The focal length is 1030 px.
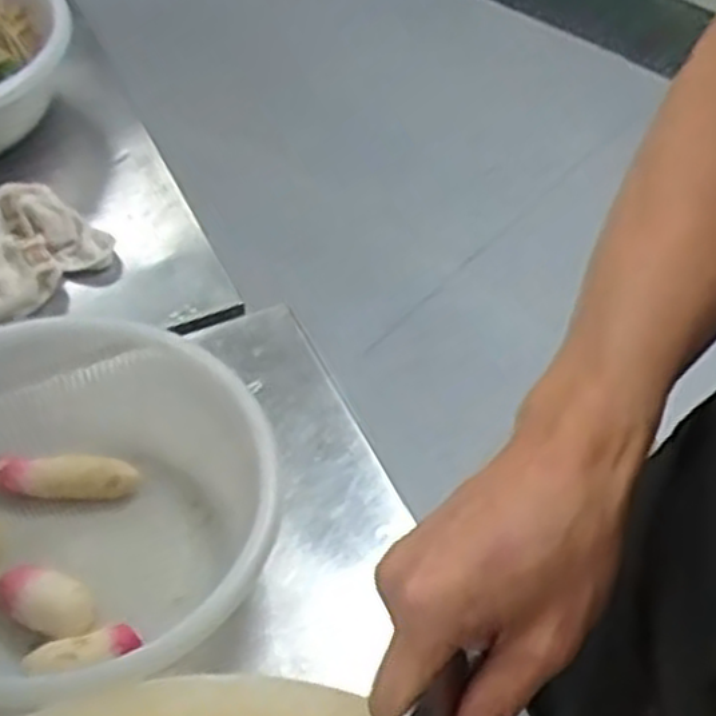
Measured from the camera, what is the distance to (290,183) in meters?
2.045

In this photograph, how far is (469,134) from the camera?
2.201m

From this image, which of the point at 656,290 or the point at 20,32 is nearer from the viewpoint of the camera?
the point at 656,290

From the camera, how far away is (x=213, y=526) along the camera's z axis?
2.120ft

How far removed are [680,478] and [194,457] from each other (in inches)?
13.46

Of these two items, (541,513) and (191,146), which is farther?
(191,146)

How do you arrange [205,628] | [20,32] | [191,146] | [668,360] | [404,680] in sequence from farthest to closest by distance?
[191,146]
[20,32]
[205,628]
[668,360]
[404,680]

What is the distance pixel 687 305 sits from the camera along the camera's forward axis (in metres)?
0.420

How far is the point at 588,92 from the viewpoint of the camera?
2.362m

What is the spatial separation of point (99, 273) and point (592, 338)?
46.2cm

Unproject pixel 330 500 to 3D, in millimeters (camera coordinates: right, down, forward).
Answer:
(-18, 93, 665)

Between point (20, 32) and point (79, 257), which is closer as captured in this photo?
point (79, 257)

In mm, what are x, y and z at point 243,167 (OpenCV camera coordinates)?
(-222, -367, 2008)

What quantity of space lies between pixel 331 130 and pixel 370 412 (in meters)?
0.698

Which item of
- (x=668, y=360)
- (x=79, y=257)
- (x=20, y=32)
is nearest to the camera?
(x=668, y=360)

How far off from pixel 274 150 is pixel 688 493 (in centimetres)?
174.2

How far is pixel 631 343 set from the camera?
0.417 m

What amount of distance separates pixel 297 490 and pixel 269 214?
4.346 ft

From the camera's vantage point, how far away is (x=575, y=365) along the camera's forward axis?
1.394ft

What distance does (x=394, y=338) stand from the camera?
177.3cm

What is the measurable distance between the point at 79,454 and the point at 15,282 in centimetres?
15.5

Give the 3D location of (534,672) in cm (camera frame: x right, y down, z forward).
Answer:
(6.7, 11.9, 38.3)

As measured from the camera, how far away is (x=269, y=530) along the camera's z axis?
0.556m
